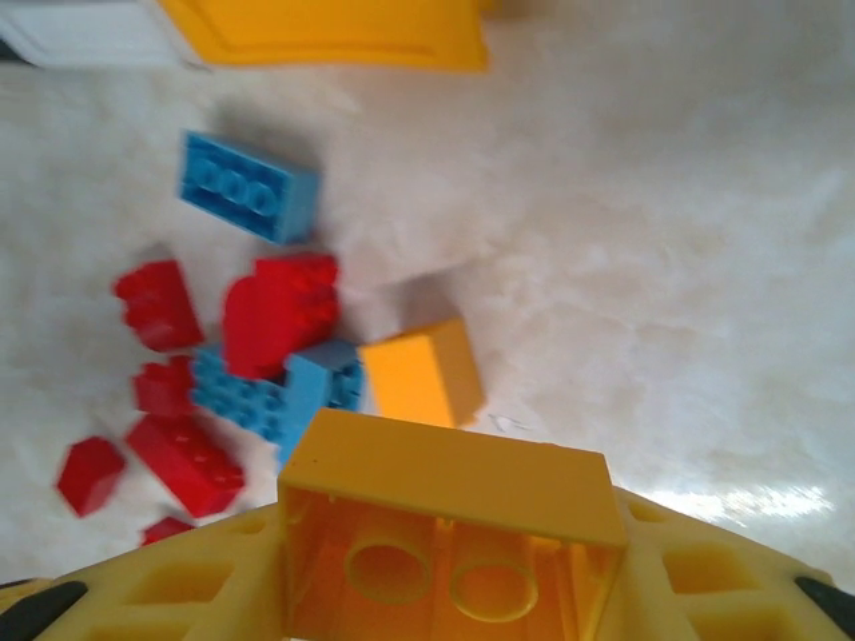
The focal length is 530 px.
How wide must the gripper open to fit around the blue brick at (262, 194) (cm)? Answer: about 3.3 centimeters
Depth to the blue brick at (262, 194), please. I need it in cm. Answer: about 22.5 centimeters
